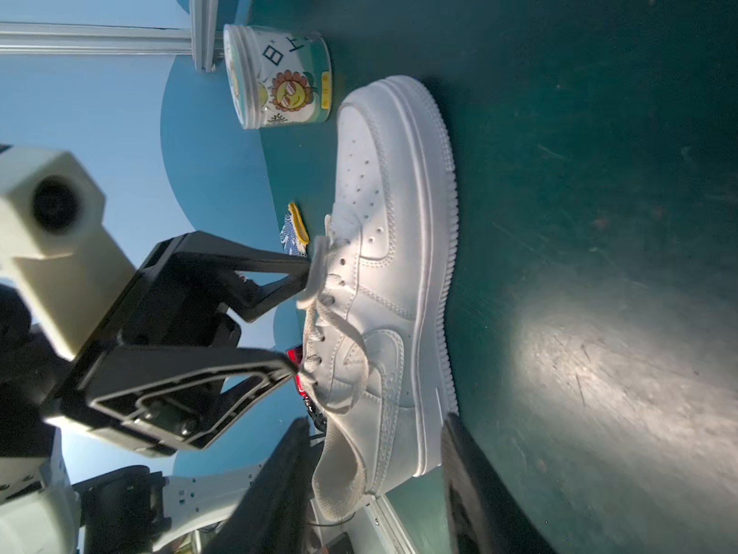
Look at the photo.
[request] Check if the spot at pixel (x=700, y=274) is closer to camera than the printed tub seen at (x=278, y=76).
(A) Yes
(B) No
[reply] A
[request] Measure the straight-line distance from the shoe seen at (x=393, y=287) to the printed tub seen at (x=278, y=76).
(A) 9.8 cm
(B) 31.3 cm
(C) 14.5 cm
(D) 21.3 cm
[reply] D
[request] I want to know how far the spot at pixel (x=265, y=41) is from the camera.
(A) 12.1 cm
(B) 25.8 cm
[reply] B
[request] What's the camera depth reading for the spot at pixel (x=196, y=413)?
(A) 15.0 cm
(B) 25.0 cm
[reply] A
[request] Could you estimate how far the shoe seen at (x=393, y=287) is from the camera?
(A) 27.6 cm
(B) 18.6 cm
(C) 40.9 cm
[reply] B
